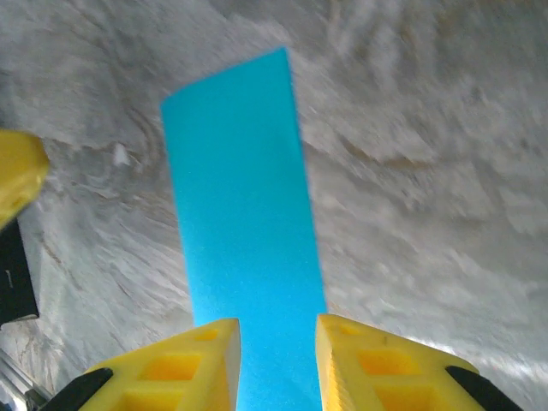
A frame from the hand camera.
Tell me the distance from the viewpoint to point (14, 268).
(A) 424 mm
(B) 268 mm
(A) 424 mm

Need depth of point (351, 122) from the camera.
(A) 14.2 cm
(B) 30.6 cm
(A) 14.2 cm

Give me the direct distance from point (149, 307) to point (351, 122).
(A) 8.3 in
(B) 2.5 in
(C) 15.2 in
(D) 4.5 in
(A) 8.3 in

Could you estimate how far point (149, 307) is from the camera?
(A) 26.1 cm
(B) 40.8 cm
(A) 26.1 cm

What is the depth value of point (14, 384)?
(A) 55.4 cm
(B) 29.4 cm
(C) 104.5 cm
(A) 55.4 cm

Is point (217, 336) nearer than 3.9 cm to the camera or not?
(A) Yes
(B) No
(B) No

